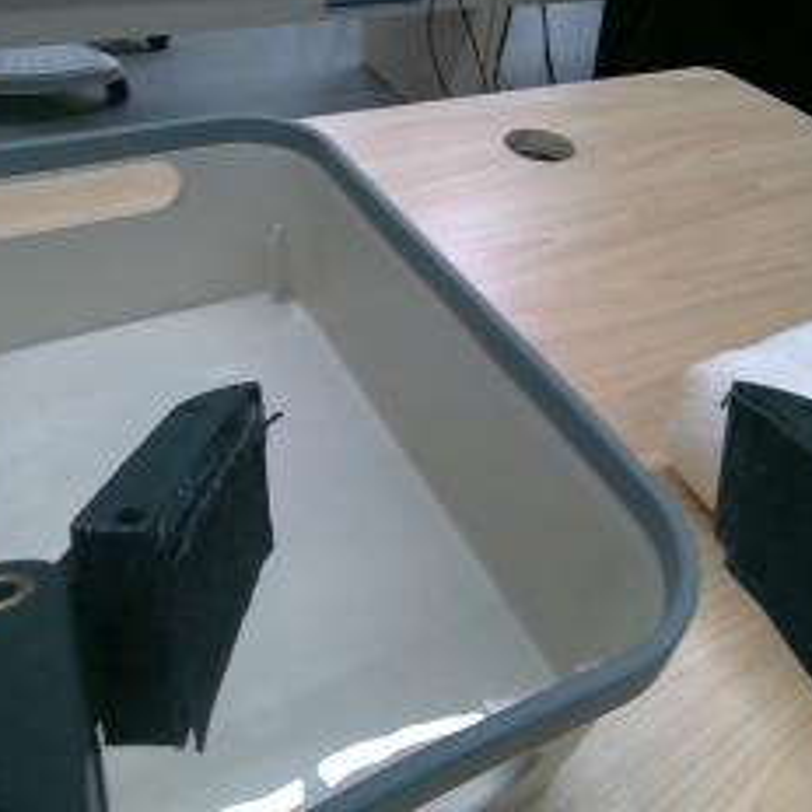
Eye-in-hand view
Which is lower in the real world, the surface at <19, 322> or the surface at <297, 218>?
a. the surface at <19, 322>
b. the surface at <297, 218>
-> a
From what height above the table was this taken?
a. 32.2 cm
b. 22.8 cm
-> b
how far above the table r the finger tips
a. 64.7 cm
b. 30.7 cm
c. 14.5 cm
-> c
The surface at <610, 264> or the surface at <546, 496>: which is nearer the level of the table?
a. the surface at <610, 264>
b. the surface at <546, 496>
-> a
